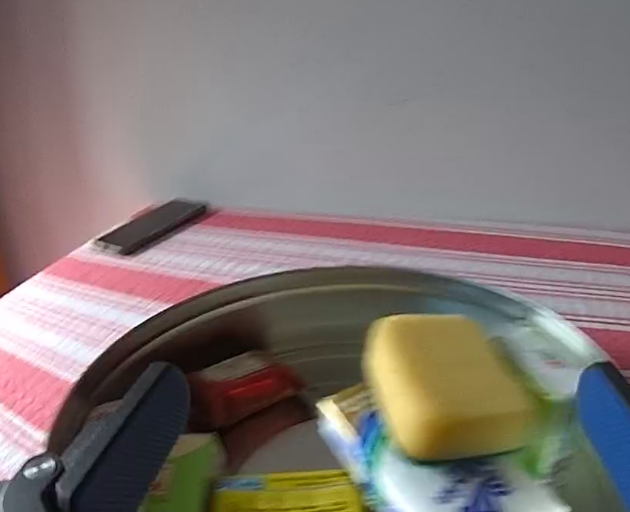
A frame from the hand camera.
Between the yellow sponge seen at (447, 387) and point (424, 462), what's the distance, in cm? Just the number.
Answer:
3.4
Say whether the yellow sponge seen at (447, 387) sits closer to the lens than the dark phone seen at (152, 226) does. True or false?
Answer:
True.
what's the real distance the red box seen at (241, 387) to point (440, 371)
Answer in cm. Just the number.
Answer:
12.8
